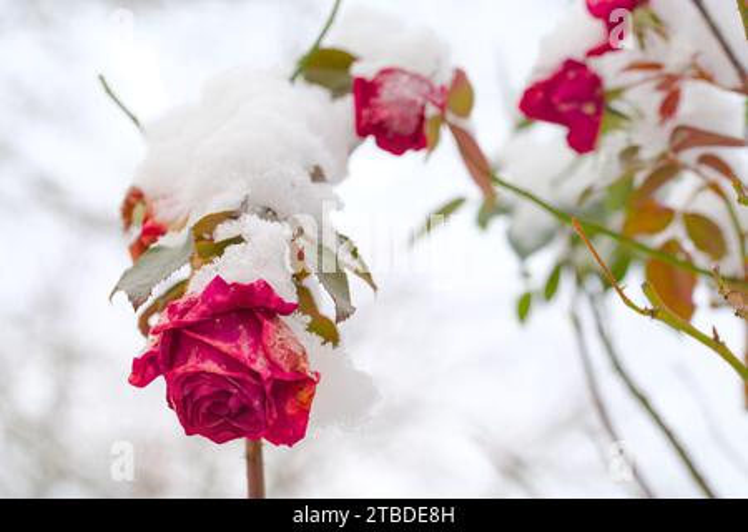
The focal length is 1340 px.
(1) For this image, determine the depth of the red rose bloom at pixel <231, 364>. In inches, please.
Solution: 19.9 in.
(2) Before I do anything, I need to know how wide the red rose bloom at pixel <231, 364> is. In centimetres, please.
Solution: I'd say 6.9 cm.
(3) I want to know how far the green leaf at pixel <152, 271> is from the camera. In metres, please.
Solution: It's roughly 0.539 m from the lens.
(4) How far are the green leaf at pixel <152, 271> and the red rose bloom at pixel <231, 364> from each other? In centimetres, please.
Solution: About 6.1 cm.
